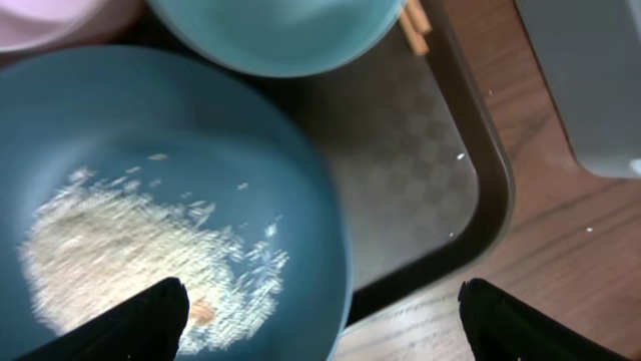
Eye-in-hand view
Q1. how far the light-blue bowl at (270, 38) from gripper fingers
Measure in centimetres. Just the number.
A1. 15

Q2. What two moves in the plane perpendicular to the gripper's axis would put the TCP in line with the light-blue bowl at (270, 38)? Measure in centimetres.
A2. left by 3, then up by 6

